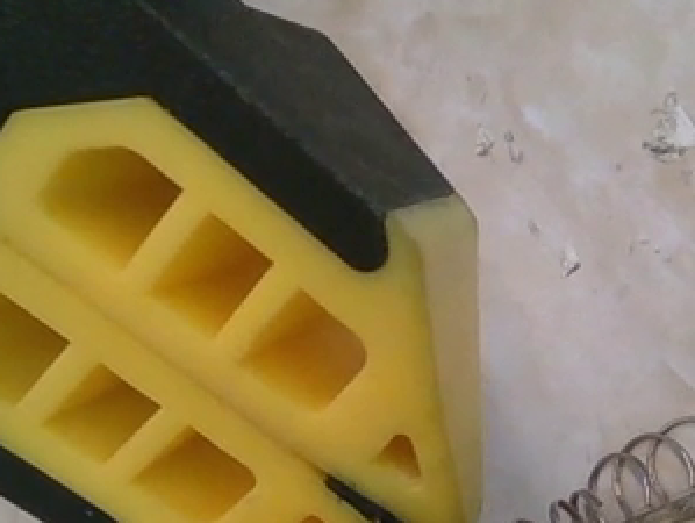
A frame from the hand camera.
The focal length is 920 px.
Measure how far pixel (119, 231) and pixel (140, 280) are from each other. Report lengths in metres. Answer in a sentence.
The 3D distance between pixel (119, 231) and pixel (140, 280) comes to 0.006m.

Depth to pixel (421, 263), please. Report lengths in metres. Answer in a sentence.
Pixel (421, 263) appears at a camera distance of 0.082m.

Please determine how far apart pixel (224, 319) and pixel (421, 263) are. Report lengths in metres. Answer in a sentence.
A straight line from pixel (224, 319) to pixel (421, 263) would be 0.020m long.

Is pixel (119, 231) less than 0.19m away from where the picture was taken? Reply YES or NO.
YES

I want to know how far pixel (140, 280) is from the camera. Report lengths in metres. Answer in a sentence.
The estimated depth of pixel (140, 280) from the camera is 0.084m.

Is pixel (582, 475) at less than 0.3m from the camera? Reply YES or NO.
YES

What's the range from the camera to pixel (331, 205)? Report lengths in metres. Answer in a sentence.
From where the picture was taken, pixel (331, 205) is about 0.080m away.

